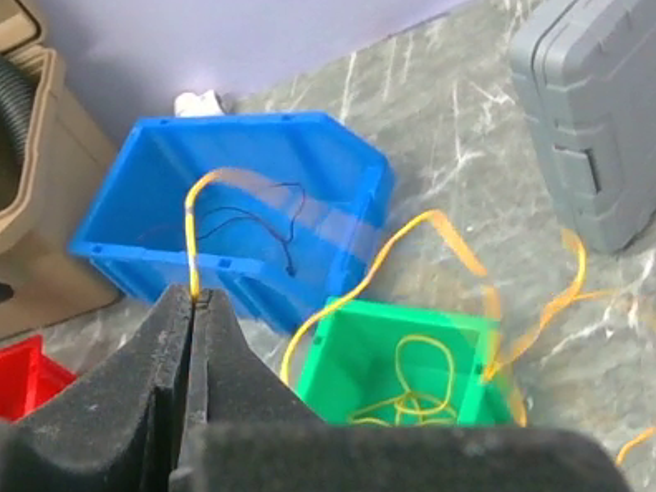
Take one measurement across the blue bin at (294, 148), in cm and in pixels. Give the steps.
True span ≈ 25.3 cm
Edges: (106, 177), (379, 241)
Span in the image = √((379 - 106)² + (241 - 177)²) = 280 px
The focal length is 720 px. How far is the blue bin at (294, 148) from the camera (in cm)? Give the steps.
Distance = focal length × true span / span in the image = 720 × 25.3 / 280 = 65.1 cm
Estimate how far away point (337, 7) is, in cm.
75.4
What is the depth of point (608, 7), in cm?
38.9
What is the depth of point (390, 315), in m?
0.480
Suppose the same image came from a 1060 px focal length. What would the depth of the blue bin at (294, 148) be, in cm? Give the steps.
Distance = focal length × true span / span in the image = 1060 × 25.3 / 280 = 95.8 cm
